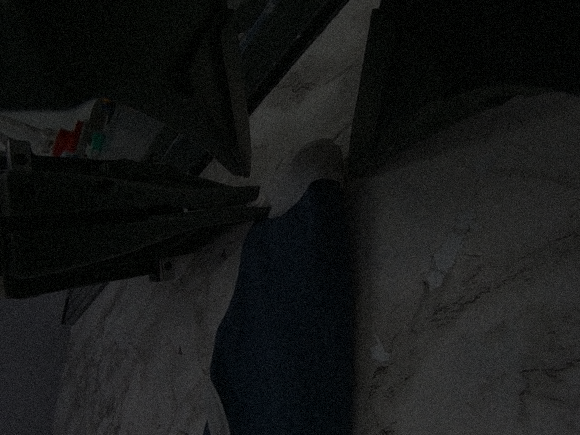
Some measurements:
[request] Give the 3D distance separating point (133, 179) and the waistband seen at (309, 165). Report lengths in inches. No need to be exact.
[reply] 4
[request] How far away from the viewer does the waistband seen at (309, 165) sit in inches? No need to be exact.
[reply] 6
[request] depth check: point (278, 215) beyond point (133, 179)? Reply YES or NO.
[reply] NO
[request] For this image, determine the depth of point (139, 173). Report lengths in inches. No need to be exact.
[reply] 9
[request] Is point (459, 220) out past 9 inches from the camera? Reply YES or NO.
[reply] NO
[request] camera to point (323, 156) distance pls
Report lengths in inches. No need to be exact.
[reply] 6
